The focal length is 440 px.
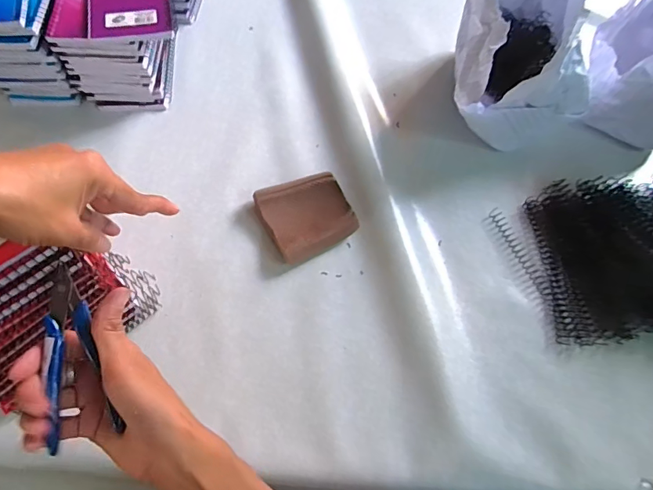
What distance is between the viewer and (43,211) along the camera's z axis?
23.1 centimetres

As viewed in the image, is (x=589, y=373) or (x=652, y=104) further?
(x=652, y=104)

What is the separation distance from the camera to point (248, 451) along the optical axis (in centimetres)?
37.1

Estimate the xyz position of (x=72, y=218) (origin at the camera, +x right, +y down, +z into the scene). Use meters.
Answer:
(-0.153, -0.016, 0.249)

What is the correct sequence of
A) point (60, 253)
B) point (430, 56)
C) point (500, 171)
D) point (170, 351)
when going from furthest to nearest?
point (430, 56) > point (500, 171) > point (170, 351) > point (60, 253)

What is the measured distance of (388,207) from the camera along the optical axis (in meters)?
0.479

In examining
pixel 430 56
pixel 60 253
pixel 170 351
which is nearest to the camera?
pixel 60 253

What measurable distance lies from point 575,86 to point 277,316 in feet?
1.220

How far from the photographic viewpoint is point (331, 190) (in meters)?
0.463

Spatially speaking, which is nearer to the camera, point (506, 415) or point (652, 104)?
point (506, 415)

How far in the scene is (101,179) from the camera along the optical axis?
0.263m

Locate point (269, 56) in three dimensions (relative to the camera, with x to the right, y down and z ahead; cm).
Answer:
(-7.7, -24.8, 57.0)

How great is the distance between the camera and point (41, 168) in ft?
0.765

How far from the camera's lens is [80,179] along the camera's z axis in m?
0.250

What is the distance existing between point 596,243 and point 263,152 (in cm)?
36.0

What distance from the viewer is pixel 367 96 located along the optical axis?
53.8cm

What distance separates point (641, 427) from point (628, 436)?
0.049 ft

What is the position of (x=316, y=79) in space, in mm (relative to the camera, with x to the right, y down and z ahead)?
(-15, -209, 553)

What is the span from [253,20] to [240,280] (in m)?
0.380

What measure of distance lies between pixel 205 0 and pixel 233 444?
0.572 m

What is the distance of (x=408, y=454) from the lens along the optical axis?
0.383 m

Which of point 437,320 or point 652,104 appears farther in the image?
point 652,104
